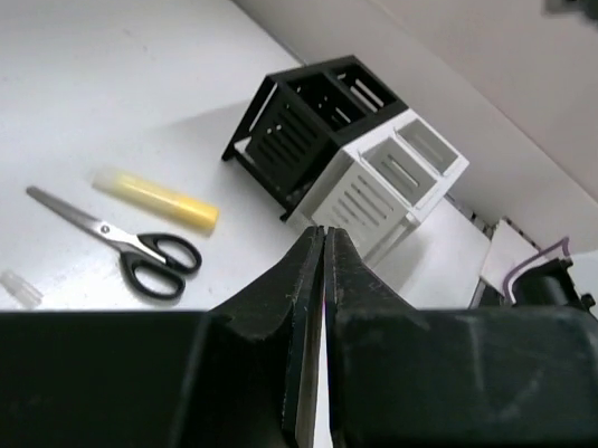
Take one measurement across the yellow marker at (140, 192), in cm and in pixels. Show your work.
Physical size ≈ 11.9 cm
Endpoints: (96, 175), (216, 221)
Size in the image = √((216 − 96)² + (221 − 175)²) = 129 px
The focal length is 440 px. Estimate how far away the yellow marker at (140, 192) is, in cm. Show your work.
Depth = focal length × physical size / size in the image = 440 × 11.9 / 129 = 40.6 cm
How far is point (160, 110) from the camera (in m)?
0.515
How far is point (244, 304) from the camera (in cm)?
8.1
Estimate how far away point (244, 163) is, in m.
0.524
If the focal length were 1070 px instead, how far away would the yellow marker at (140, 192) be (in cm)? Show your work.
Depth = focal length × physical size / size in the image = 1070 × 11.9 / 129 = 98.7 cm
